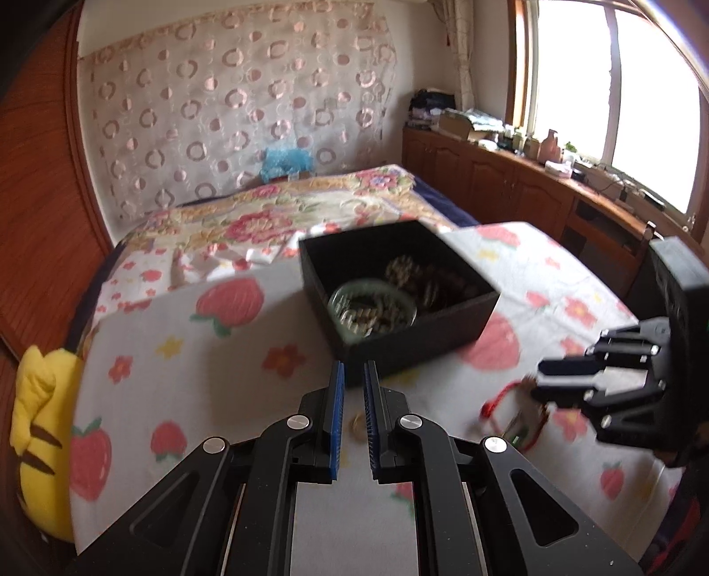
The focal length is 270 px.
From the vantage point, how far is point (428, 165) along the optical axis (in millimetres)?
1820

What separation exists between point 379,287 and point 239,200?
118.3cm

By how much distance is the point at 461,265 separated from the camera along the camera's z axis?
22.1 cm

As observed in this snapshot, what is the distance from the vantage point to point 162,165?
138.9 centimetres

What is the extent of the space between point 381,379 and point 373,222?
2.435 ft

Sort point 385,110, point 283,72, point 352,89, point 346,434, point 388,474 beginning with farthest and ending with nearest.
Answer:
point 385,110, point 352,89, point 283,72, point 346,434, point 388,474

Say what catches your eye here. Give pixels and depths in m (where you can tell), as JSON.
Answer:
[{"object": "floral cover", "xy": [275, 217], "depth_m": 1.027}, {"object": "green bangle", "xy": [372, 306]}, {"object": "yellow plush toy", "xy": [40, 443]}, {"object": "black open box", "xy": [399, 301], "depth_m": 0.231}]

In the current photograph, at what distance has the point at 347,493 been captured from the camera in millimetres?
137

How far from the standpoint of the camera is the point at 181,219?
102.1 centimetres

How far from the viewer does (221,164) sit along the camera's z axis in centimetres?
159.5

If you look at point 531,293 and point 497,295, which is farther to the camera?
point 531,293

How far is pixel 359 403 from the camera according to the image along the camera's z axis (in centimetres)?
18.4

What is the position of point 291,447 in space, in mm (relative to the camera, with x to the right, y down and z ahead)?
(-18, 41, 67)

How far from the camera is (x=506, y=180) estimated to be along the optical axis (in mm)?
1233

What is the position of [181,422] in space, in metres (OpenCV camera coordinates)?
(-0.131, 0.093, 0.163)

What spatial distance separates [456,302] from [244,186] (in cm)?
198.7

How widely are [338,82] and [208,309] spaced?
200.9 cm

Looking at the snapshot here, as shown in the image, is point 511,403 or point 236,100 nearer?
point 511,403
